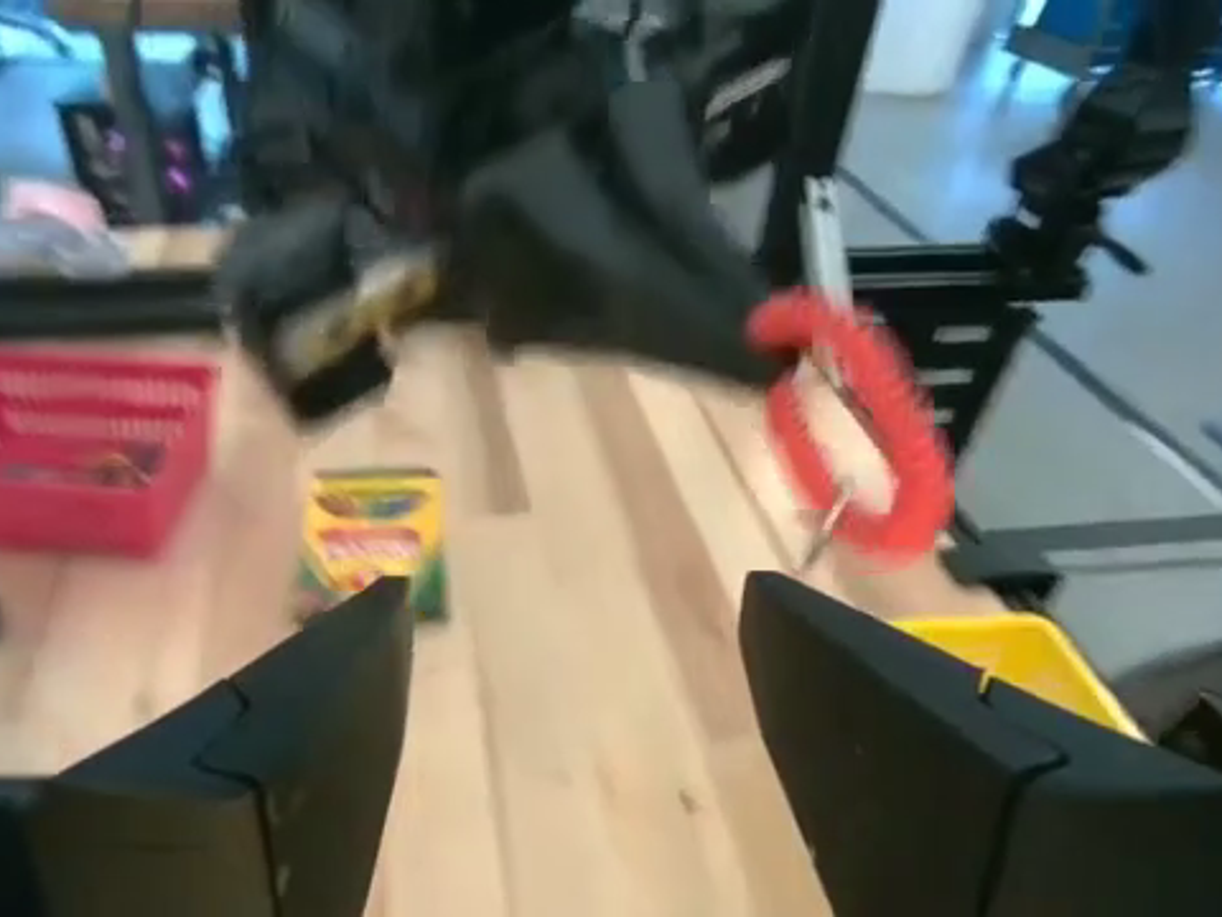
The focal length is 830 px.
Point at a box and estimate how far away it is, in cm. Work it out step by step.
Position in the image: (372, 513)
Edge pixels: (304, 545), (441, 545)
Span in the image = 441 - 304 = 137 px
Actual span ≈ 7.1 cm
Distance = focal length * actual span / span in the image = 830 * 7.1 / 137 = 43.0 cm
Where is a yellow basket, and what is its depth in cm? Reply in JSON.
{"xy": [1019, 648], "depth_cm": 34.1}
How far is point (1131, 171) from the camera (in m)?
0.607
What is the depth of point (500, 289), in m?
0.213
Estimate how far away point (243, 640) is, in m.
0.390
